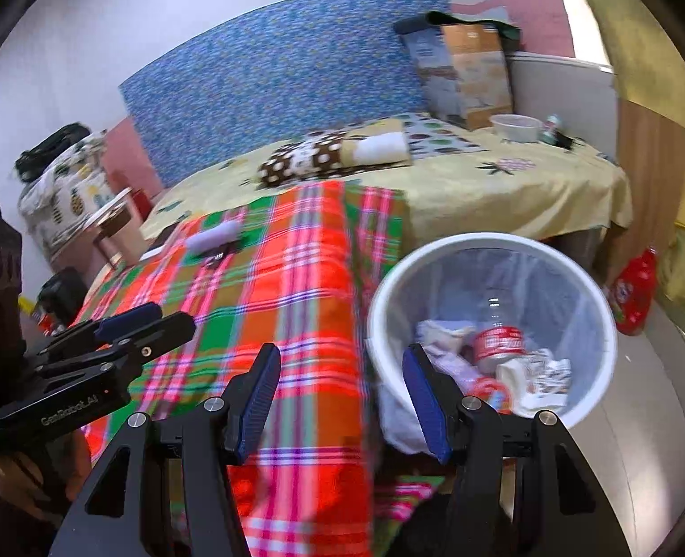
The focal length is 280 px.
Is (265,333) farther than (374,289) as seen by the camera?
No

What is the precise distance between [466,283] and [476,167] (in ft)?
1.603

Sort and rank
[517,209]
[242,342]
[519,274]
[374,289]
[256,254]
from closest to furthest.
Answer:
1. [242,342]
2. [519,274]
3. [256,254]
4. [374,289]
5. [517,209]

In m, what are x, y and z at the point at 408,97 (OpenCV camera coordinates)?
(0.360, -0.981, 1.233)

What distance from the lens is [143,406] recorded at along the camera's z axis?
20.8cm

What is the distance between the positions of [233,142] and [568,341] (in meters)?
1.615

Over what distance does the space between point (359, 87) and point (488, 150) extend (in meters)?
0.825

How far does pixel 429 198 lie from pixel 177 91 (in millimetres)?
1483

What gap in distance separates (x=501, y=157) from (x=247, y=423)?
2.904ft

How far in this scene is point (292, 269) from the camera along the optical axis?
31.9 cm

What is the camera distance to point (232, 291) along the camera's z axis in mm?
318

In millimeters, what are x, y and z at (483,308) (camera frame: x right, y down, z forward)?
(185, 38, 326)

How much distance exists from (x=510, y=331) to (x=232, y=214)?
0.489m

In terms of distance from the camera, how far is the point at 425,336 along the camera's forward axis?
299 mm

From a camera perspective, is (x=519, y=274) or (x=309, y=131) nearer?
(x=519, y=274)

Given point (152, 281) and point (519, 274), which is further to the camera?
point (152, 281)

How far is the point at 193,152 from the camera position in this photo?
4.293 ft

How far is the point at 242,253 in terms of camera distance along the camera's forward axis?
386mm

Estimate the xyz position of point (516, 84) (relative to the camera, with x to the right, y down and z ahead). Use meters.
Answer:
(0.803, -0.892, 0.837)

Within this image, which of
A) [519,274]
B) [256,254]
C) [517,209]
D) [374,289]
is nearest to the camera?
[519,274]

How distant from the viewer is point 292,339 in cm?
24.5

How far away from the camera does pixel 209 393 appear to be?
0.211 meters

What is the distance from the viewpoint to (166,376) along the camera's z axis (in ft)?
0.783
